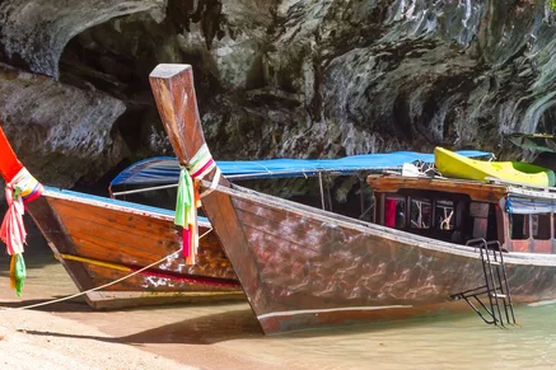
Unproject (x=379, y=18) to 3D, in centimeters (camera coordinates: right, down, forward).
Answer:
(168, -275, 1309)

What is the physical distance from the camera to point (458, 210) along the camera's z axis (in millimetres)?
9028

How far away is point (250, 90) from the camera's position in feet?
47.5

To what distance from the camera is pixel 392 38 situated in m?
14.2

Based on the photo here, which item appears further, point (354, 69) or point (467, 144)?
point (467, 144)

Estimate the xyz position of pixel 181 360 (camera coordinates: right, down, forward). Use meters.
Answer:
(-0.72, 1.31, 5.93)

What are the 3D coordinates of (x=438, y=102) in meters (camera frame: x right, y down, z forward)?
(3.76, -1.94, 18.55)

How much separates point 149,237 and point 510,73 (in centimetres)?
1222

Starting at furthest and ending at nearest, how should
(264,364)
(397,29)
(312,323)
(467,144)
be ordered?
1. (467,144)
2. (397,29)
3. (312,323)
4. (264,364)

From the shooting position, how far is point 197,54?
539 inches

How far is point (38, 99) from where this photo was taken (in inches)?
443

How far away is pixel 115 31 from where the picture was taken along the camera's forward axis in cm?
1365

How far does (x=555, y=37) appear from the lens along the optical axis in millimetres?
16881

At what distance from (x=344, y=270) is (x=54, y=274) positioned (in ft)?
16.5

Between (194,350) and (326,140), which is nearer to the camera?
(194,350)

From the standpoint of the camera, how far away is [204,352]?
6.26 metres

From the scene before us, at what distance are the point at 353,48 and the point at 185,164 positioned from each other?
8.85 m

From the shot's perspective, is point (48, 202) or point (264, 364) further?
point (48, 202)

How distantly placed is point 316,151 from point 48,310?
30.2ft

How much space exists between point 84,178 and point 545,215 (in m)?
8.83

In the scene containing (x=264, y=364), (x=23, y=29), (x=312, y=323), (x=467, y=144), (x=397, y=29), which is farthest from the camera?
(x=467, y=144)

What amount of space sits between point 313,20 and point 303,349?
24.2ft

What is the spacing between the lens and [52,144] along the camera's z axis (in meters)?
12.2
